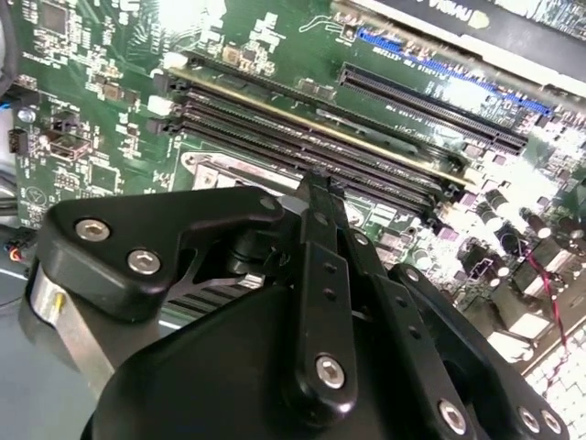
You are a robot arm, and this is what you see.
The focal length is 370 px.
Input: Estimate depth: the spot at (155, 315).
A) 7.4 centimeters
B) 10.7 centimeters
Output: A)
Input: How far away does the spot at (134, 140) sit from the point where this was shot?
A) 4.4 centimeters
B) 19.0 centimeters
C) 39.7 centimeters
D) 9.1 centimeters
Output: B)
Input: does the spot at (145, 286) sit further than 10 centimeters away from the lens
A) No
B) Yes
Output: A)
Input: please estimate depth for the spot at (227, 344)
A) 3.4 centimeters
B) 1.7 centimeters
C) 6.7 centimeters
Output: C)
